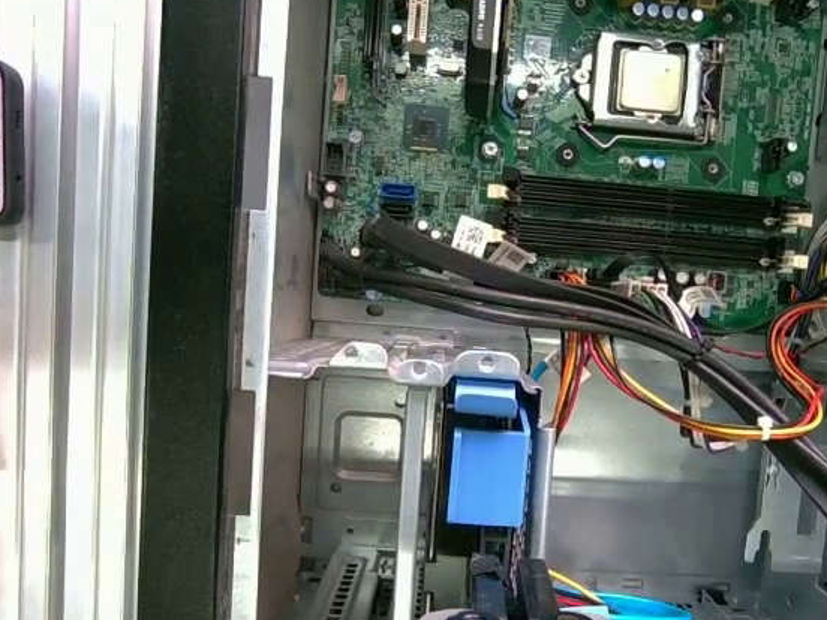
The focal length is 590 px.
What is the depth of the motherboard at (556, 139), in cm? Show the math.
Physical span: about 24.5 cm
Opposite edges: (326, 125), (807, 156)
Span in pixels = sqrt((807 - 326)^2 + (156 - 125)^2) = 482 px
Distance from the camera = focal length * physical span / span in pixels = 590 * 24.5 / 482 = 30.0 cm
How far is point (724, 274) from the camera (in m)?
0.30
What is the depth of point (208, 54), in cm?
13.5
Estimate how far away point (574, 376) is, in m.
0.25
